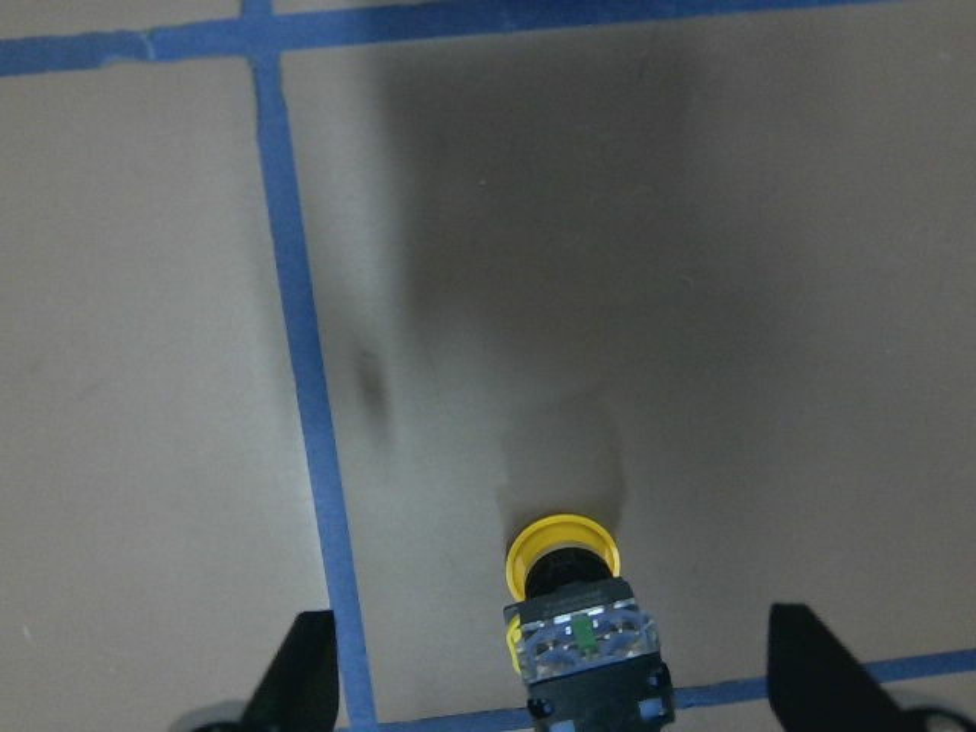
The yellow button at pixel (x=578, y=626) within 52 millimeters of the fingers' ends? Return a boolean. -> true
